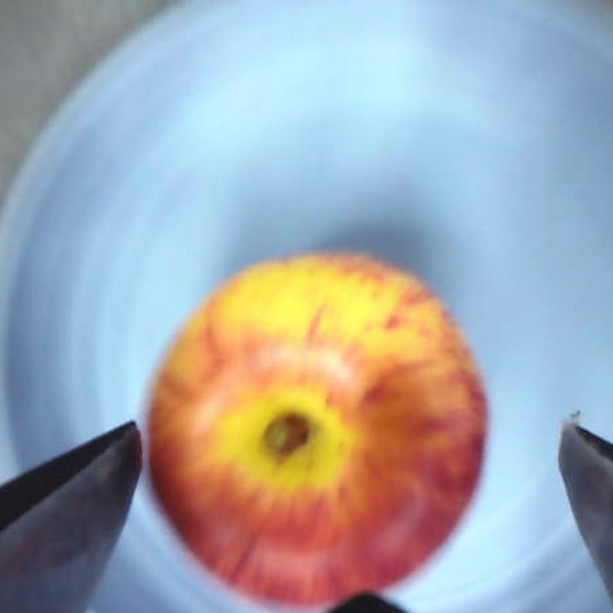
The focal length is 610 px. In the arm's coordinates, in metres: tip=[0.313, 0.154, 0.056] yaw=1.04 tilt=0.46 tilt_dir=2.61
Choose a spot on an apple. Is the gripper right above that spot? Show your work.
Apple: pixel (315, 425)
Going straight down, the gripper lands at: (357, 438)
Offset right in the image ≈ -0.008 m
Offset up in the image ≈ 0.004 m
Image right, in the arm's axes = (cos(yaw), sin(yaw)) = (cos(1.04), sin(1.04)) = (0.506, 0.862)
Image up, in the arm's axes = (-sin(yaw), cos(yaw)) = (-0.862, 0.506)
Move = offset right × image right + offset up × image up = -0.008 × (0.506, 0.862) + 0.004 × (-0.862, 0.506) = (-0.007, -0.005) m
Goal = tip + move = (0.313, 0.154) + (-0.007, -0.005) = (0.306, 0.149) m
Distance to move = √((-0.007)² + (-0.005)²) = 0.009 m
Lined up (within 0.02 m)? 0.009 < 0.02, so yes
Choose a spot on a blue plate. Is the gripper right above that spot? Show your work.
Blue plate: pixel (563, 175)
Going straight down, the gripper lands at: (357, 438)
Offset right in the image ≈ 0.058 m
Offset up in the image ≈ 0.071 m
Image right, in the arm's axes = (cos(yaw), sin(yaw)) = (cos(1.04), sin(1.04)) = (0.506, 0.862)
Image up, in the arm's axes = (-sin(yaw), cos(yaw)) = (-0.862, 0.506)
Move = offset right × image right + offset up × image up = 0.058 × (0.506, 0.862) + 0.071 × (-0.862, 0.506) = (-0.032, 0.086) m
Goal = tip + move = (0.313, 0.154) + (-0.032, 0.086) = (0.281, 0.240) m
Distance to move = √((-0.032)² + 0.086²) = 0.092 m
Lined up (within 0.02 m)? 0.092 ≥ 0.02, so no
